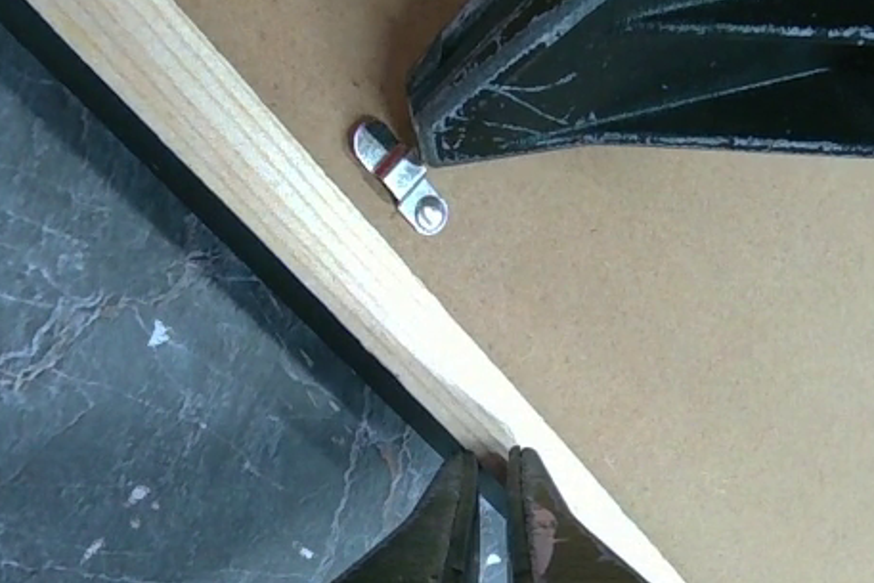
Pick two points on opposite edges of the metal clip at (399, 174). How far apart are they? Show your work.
Real span ≈ 2.2 cm
Edge pixels: (358, 122), (442, 227)
Span in the image = √((442 - 358)² + (227 - 122)²) = 134 px
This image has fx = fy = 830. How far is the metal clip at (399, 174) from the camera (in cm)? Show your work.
Depth = focal length · real span / span in the image = 830 · 2.2 / 134 = 13.6 cm
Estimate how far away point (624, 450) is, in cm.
18.0
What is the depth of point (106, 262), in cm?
12.6
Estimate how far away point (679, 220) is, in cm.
17.9
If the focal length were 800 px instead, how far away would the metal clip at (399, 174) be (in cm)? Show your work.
Depth = focal length · real span / span in the image = 800 · 2.2 / 134 = 13.1 cm
